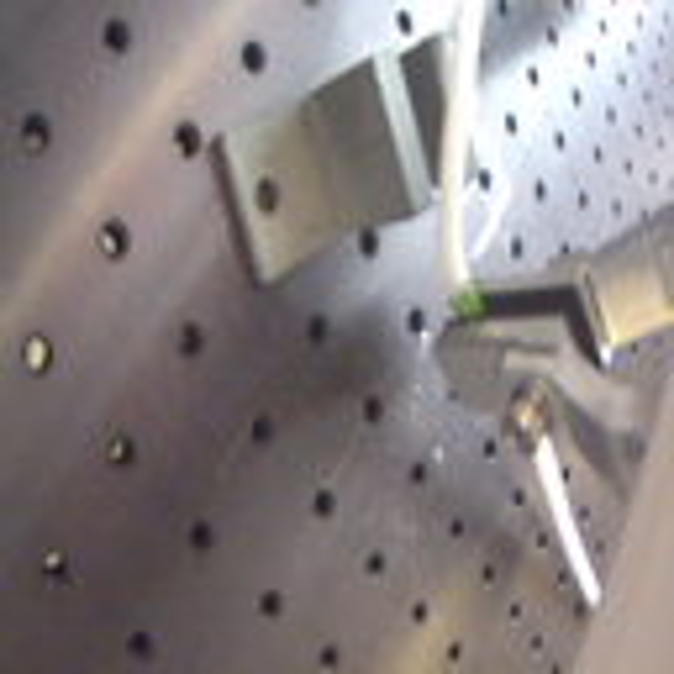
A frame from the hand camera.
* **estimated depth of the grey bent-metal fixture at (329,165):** 13.7 cm
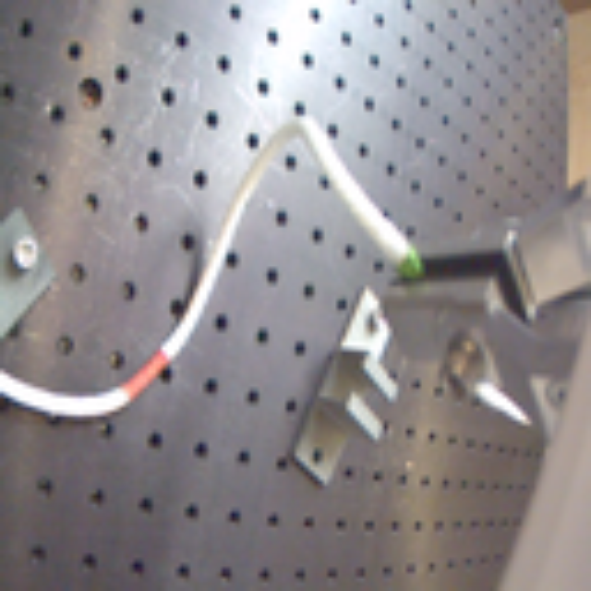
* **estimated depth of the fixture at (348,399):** 25.4 cm
